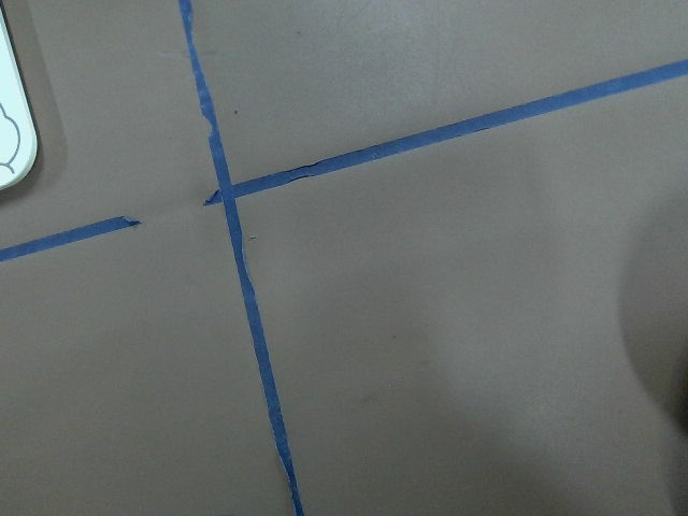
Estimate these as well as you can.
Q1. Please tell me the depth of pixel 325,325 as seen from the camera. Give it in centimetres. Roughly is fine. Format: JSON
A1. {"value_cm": 36}

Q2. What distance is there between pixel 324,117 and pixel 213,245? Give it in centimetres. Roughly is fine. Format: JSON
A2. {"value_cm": 13}

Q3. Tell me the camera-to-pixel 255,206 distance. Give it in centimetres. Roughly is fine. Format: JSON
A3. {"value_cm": 37}

